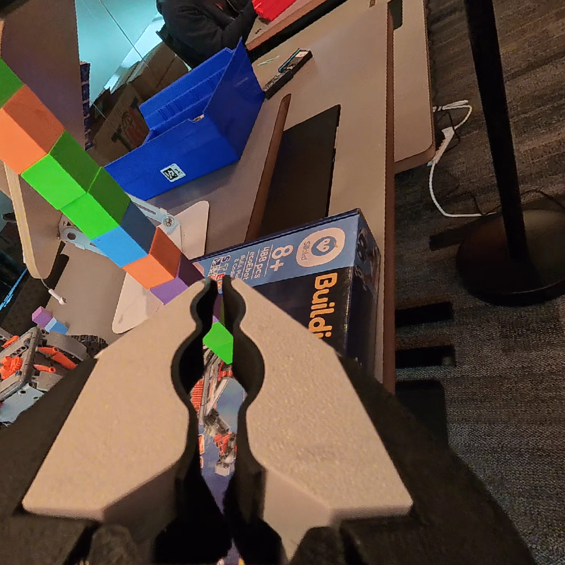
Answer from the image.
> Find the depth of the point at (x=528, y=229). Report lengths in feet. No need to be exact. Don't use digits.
Five feet.
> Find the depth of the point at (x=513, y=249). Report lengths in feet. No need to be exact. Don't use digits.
Five feet.
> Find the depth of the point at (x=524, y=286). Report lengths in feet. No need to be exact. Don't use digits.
Five feet.
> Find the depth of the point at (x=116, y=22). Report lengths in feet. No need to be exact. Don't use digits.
Twelve feet.
